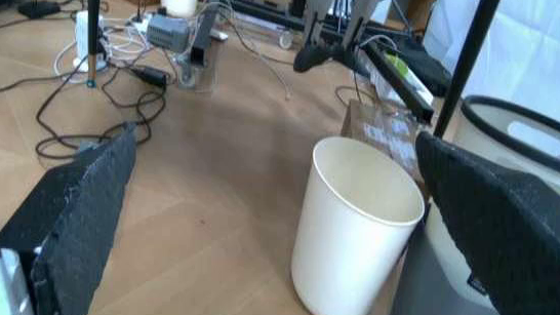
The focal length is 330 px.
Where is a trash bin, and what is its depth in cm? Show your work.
Pixel: (368, 230)
Edges: (299, 223), (404, 244)
Span in pixels = √((404 − 299)² + (244 − 223)²) = 107 px
True span ≈ 20.0 cm
Depth = focal length × true span ÷ span in pixels = 330 × 20.0 ÷ 107 = 61.7 cm
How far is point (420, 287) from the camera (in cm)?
60.2
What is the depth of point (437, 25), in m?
2.233
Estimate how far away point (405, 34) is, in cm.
201.8
